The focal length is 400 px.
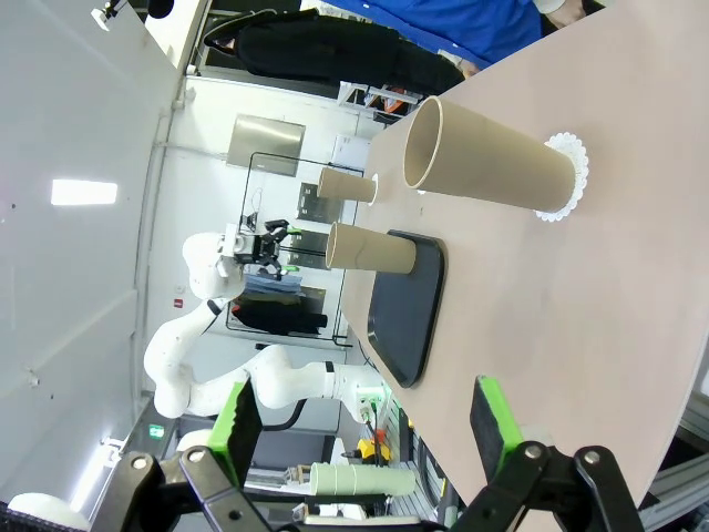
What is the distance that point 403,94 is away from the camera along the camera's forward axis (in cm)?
334.1

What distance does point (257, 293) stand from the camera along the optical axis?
4.58 meters

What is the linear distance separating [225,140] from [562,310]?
5.01m

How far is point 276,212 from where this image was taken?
479.7cm

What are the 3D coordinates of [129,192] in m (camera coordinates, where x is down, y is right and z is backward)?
(-0.863, -2.413, -3.647)

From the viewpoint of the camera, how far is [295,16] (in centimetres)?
210.5

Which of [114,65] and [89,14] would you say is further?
[114,65]

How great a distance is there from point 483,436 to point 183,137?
531.5 centimetres

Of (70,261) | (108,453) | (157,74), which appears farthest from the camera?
(157,74)

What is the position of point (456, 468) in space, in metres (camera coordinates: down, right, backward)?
(0.258, 0.128, -0.486)

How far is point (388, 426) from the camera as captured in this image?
3.751 ft

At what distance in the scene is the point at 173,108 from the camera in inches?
176.02

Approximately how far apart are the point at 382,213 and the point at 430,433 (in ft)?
1.99

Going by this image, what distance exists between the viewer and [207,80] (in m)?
4.57

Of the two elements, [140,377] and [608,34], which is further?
[140,377]

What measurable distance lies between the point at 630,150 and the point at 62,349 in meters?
3.39

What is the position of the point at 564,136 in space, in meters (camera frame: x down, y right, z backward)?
(-0.147, 0.215, -0.372)

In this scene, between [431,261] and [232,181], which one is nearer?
[431,261]

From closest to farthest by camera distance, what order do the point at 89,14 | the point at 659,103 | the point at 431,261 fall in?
the point at 659,103 → the point at 431,261 → the point at 89,14

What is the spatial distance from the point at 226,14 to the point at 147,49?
1623 mm

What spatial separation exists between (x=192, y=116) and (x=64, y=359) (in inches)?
133.51

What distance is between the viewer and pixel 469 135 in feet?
1.02

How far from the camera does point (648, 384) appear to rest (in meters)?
0.24
